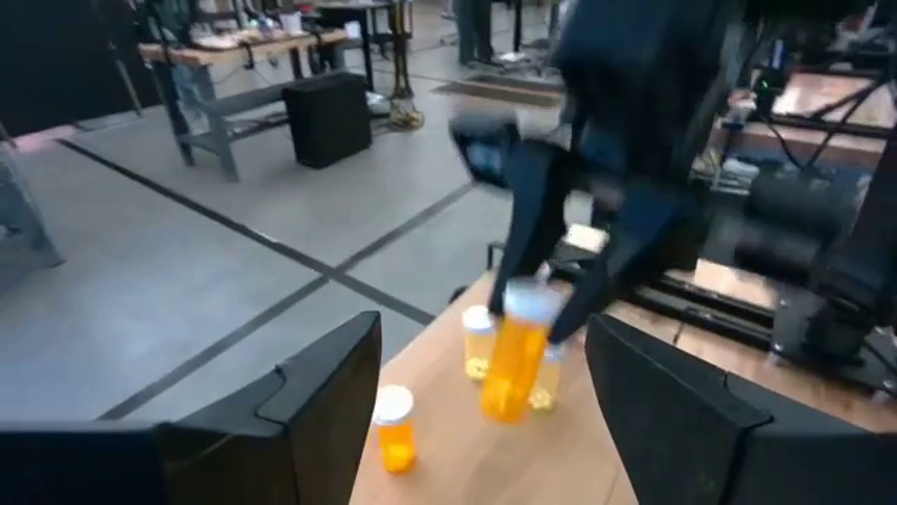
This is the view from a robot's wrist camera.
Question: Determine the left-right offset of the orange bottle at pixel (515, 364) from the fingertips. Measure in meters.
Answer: Right: 0.016 meters.

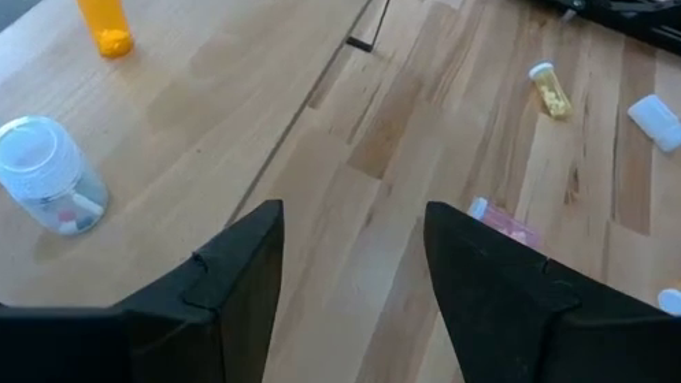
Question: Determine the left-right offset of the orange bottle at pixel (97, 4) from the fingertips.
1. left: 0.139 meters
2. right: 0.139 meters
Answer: 1.

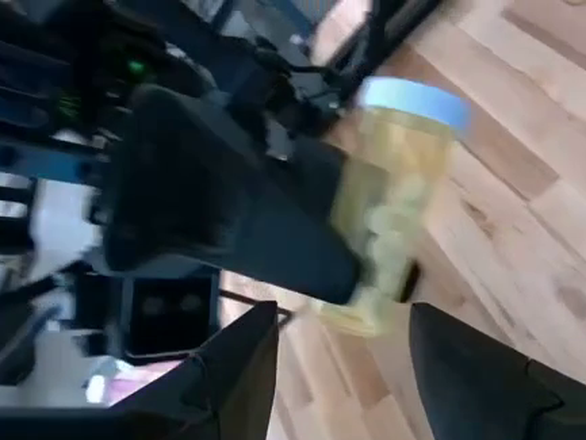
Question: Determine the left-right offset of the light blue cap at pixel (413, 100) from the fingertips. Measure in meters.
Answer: Right: 0.013 meters.

